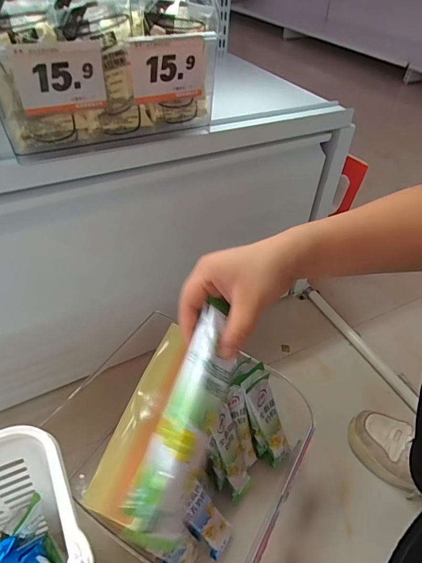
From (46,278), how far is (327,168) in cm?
46.6

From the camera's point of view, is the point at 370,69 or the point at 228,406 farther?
the point at 370,69

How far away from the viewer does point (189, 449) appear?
252mm

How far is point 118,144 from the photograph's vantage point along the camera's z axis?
41.8cm

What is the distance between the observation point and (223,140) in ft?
1.58

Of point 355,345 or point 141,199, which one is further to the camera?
point 355,345

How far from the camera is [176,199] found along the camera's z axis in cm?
49.0

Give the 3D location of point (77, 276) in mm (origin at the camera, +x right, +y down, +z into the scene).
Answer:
(-187, -7, 510)

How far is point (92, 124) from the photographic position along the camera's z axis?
395 mm

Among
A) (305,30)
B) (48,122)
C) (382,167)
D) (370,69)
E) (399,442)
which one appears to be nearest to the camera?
(48,122)

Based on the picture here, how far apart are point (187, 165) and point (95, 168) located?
4.58 inches

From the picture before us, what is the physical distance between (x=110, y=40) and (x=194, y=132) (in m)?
0.14

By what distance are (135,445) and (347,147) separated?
1.767ft

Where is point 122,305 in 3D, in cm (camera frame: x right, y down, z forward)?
(-13.5, 3.7, 55.9)

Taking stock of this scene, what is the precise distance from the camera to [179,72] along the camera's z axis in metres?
0.39

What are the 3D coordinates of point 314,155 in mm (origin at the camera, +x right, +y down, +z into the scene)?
(160, -196, 567)

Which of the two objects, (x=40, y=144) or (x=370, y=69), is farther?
(x=370, y=69)

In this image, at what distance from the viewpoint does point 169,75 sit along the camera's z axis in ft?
1.28

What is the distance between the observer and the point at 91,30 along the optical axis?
36.2 centimetres

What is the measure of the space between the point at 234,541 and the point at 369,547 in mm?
178

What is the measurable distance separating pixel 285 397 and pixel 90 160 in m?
0.44

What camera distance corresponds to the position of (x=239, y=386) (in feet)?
1.59

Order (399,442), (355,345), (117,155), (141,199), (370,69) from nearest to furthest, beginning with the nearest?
(117,155) → (141,199) → (399,442) → (355,345) → (370,69)
